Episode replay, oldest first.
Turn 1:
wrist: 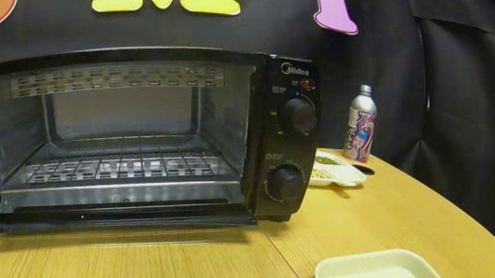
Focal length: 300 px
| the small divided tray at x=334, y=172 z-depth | 0.498 m |
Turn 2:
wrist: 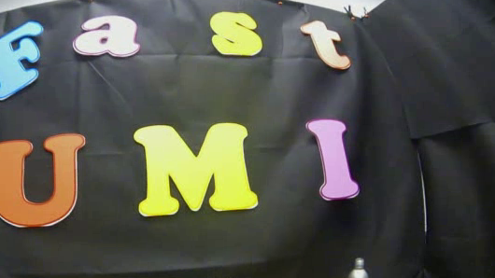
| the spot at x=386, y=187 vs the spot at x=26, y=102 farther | The spot at x=386, y=187 |
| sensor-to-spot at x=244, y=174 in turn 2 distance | 0.901 m |
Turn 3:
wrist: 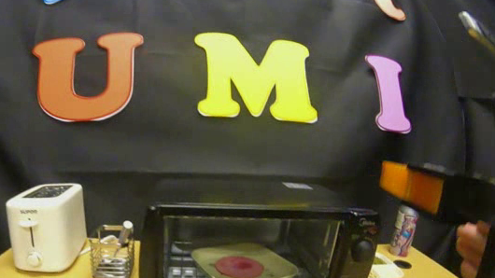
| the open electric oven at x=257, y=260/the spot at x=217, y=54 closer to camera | The open electric oven at x=257, y=260 |
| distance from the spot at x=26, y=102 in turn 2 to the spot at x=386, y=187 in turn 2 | 1.271 m |
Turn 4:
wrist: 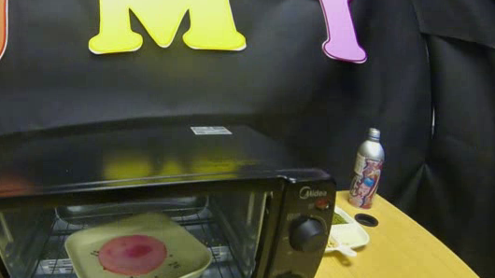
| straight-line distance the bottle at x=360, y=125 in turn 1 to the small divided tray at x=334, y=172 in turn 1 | 0.193 m |
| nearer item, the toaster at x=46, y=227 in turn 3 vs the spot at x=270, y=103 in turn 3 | The toaster at x=46, y=227 in turn 3 |
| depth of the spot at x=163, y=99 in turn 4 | 0.636 m |
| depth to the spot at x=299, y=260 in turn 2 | 0.848 m |
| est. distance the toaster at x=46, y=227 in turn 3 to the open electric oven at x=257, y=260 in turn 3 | 0.373 m |
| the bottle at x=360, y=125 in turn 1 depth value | 0.627 m |
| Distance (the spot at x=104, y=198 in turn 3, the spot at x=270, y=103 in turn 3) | 0.558 m |
